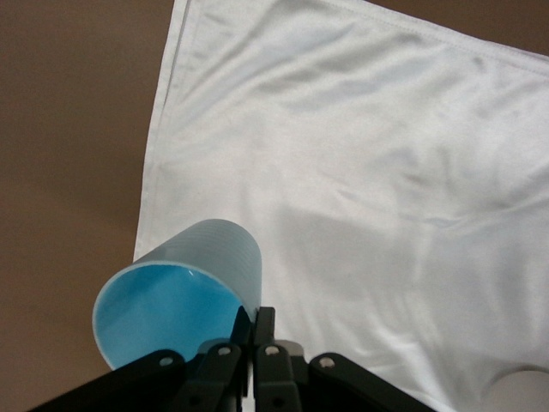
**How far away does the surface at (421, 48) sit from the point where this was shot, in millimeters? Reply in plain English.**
I'd estimate 272 millimeters.

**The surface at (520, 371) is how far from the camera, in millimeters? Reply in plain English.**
Depth: 346 millimeters.

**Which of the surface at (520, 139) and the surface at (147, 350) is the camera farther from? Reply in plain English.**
I think the surface at (520, 139).

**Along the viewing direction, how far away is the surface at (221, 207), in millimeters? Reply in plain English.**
That's 330 millimeters.

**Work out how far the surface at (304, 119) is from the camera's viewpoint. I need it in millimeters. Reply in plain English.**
Close to 298 millimeters.

